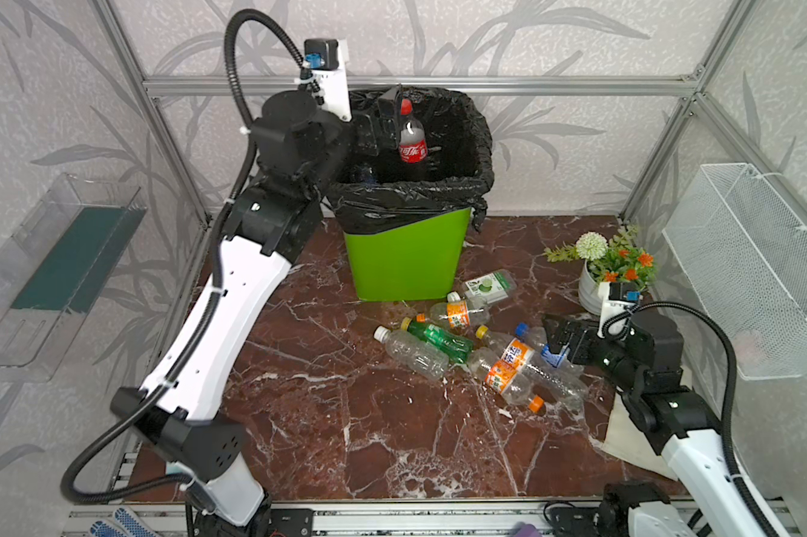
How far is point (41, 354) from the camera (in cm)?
55.4
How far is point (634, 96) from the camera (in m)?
1.024
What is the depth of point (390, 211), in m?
0.788
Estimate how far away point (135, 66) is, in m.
0.922
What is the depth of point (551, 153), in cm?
114.8
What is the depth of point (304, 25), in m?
0.897
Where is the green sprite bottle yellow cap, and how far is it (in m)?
(457, 347), 0.916 m
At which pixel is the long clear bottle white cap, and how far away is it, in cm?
(405, 347), 92.1 cm
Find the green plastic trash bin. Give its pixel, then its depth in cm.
(417, 258), 94.5 cm
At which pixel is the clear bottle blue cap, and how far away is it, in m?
(537, 361), 0.915 m
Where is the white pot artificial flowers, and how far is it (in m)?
(618, 259), 0.958 m
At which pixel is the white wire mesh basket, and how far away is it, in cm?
(760, 303), 80.7 cm
